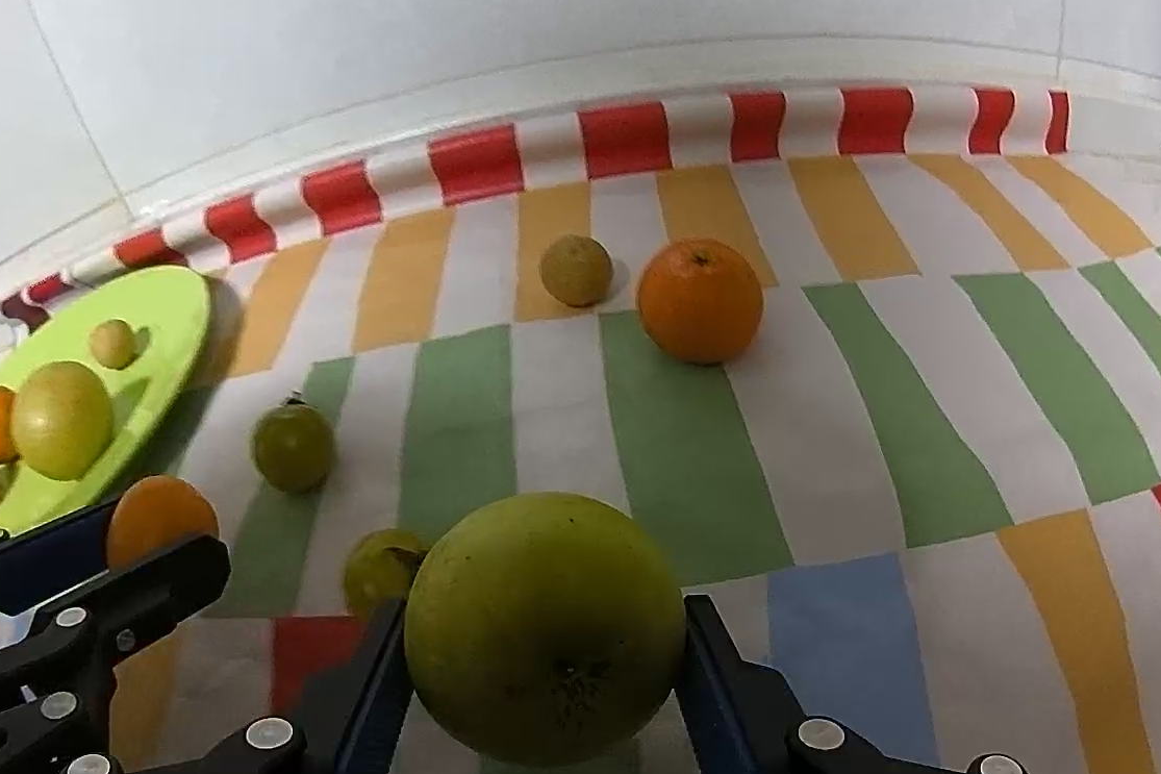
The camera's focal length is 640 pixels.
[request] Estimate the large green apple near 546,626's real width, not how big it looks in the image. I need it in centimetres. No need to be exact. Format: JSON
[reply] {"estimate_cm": 5}
